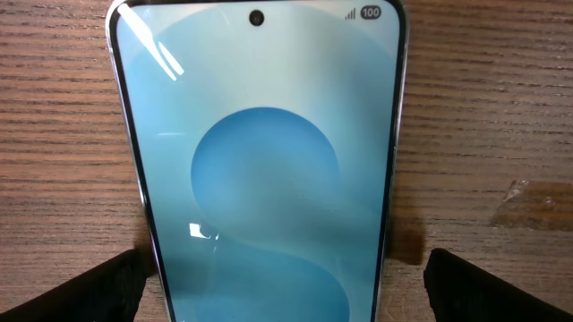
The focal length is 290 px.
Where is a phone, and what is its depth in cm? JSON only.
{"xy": [261, 80], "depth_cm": 7.3}
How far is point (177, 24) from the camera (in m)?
0.068
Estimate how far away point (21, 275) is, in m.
0.097
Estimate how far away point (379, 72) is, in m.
0.074
